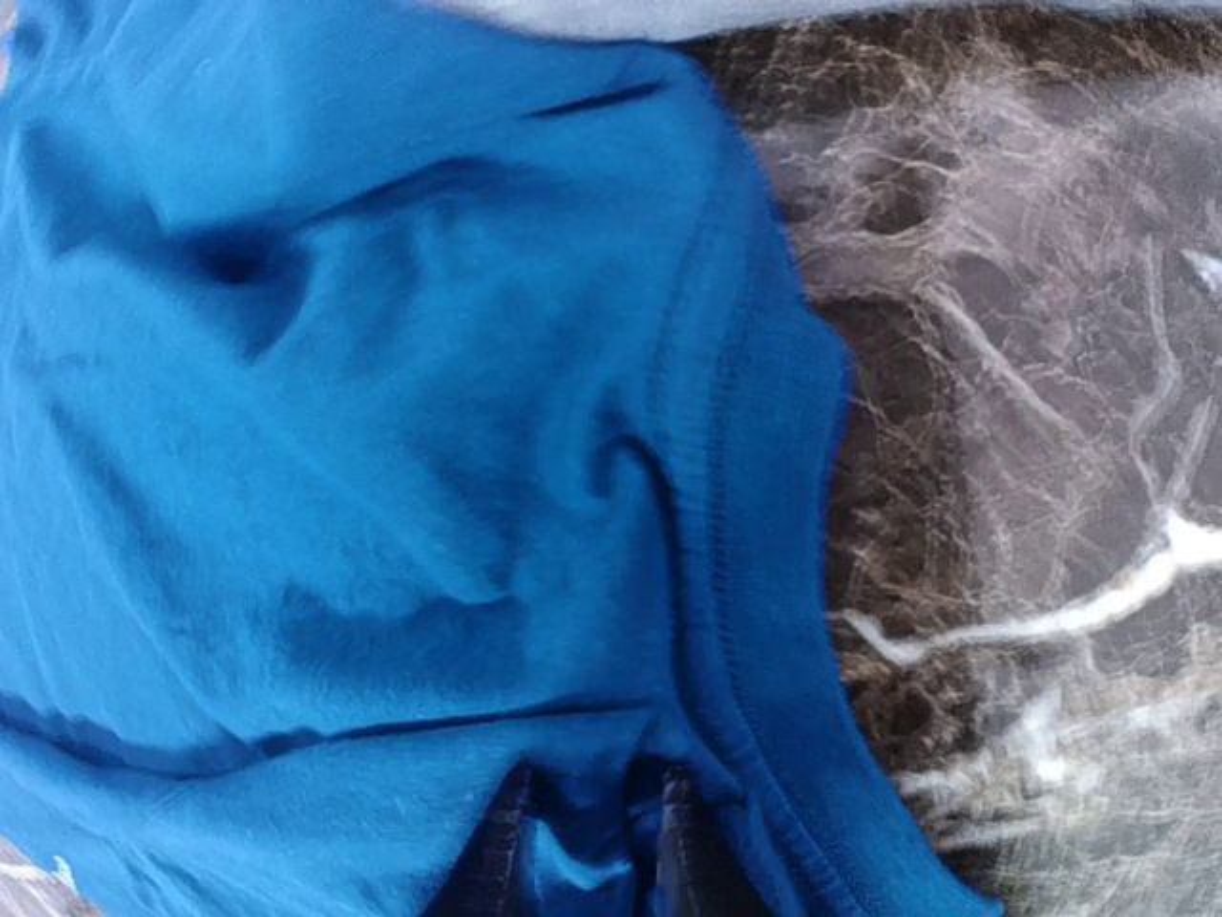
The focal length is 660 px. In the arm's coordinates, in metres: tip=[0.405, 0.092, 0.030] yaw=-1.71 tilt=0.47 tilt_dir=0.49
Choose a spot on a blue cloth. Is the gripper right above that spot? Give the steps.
Blue cloth: at (422, 381)
Where the gripper would land: (610, 766)
Offset right in the image ≈ -0.026 m
Offset up in the image ≈ 0.064 m
Image right, in the arm's axes = (cos(yaw), sin(yaw)) = (cos(-1.71), sin(-1.71)) = (-0.139, -0.990)
Image up, in the arm's axes = (-sin(yaw), cos(yaw)) = (0.990, -0.139)
Move = offset right × image right + offset up × image up = -0.026 × (-0.139, -0.990) + 0.064 × (0.990, -0.139) = (0.067, 0.017) m
New position = tip + move = (0.405, 0.092) + (0.067, 0.017) = (0.472, 0.109) m
Length of the move = √(0.067² + 0.017²) = 0.069 m
Lined up (within 0.02 m)? 0.069 ≥ 0.02, so no
